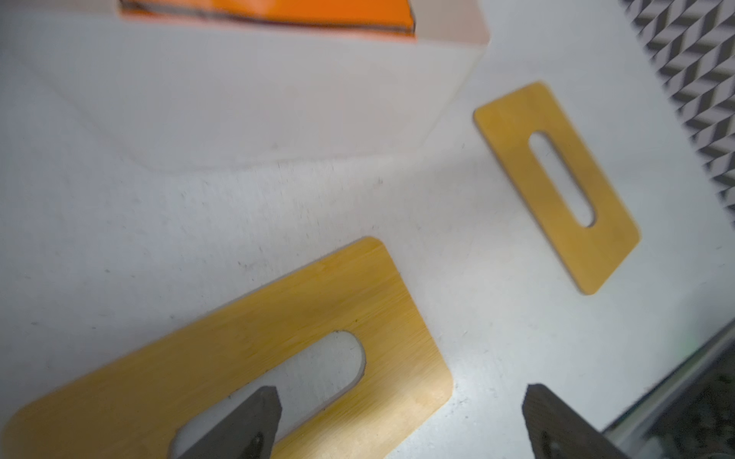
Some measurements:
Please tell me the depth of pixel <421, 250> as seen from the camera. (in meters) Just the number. 0.208
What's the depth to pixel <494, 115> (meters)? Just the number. 0.267
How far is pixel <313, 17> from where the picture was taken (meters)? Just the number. 0.134
